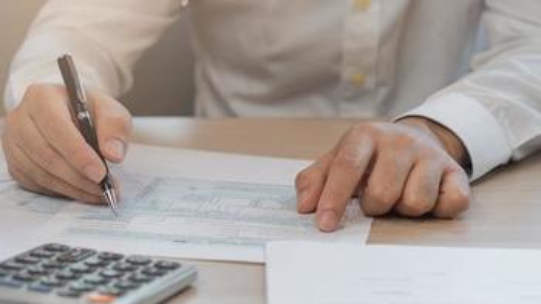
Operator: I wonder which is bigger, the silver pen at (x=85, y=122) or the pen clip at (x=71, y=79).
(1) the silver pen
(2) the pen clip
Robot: (1)
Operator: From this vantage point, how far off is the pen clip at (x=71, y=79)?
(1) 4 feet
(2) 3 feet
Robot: (1)
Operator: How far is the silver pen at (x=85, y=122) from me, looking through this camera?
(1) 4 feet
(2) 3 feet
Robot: (1)
